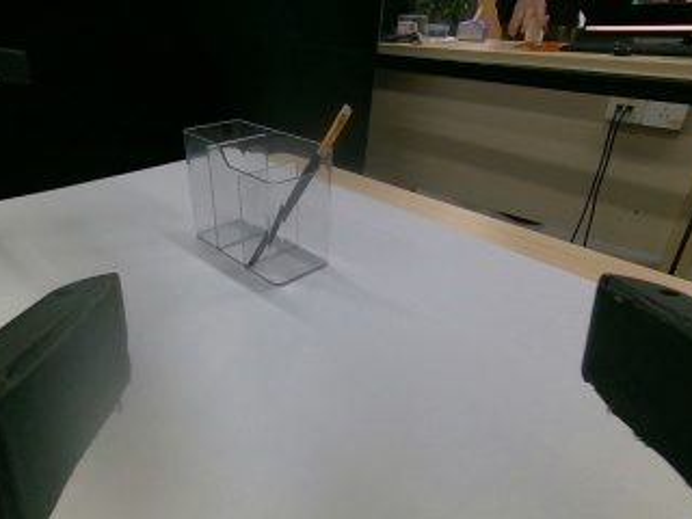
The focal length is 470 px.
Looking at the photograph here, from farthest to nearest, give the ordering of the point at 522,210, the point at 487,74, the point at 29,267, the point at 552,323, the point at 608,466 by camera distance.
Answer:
the point at 522,210 → the point at 487,74 → the point at 29,267 → the point at 552,323 → the point at 608,466

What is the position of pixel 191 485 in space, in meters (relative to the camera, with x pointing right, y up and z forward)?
(-0.071, -0.104, 0.210)

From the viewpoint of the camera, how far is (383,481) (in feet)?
0.718

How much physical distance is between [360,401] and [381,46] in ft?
4.774

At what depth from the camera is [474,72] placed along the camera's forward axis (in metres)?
1.278

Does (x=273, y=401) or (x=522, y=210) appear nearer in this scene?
(x=273, y=401)

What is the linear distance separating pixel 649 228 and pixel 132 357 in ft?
4.838

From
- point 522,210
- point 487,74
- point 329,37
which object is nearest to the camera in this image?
point 329,37

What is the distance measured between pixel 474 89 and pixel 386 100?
1.076ft

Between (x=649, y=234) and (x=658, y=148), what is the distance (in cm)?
24.4

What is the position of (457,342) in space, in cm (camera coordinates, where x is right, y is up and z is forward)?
(7.2, -5.4, 31.2)

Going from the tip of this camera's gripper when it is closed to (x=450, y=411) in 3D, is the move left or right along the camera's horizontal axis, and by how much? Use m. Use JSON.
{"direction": "right", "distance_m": 0.056}

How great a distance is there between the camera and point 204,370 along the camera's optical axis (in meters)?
0.277

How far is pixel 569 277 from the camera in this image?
15.52 inches

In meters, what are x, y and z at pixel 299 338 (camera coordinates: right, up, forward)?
(-0.031, -0.052, 0.309)

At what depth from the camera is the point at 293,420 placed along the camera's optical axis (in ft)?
0.812

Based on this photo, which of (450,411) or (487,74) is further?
(487,74)

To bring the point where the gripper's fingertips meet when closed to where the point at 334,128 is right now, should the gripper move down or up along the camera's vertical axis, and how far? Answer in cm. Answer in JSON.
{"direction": "up", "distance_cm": 10.3}

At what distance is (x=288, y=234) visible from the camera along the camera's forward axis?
35.3 cm

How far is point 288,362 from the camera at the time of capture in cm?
28.8

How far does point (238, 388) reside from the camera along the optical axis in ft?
0.874

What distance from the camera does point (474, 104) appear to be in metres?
1.526

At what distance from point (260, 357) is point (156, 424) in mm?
73

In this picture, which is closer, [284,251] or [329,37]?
[284,251]

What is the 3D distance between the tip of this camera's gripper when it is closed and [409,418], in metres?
0.164

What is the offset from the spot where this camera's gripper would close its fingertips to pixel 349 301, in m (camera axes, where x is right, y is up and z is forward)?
(0.002, -0.025, 0.238)

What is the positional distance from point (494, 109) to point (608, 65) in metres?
0.378
